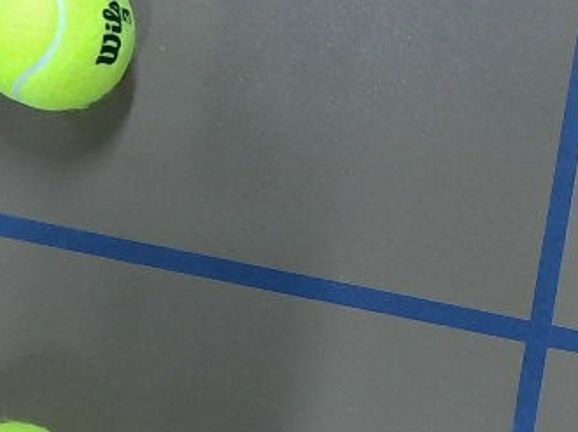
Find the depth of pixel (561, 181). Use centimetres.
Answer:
37 centimetres
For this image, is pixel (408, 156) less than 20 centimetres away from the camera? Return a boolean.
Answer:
false
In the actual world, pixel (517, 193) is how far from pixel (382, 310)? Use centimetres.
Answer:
8 centimetres
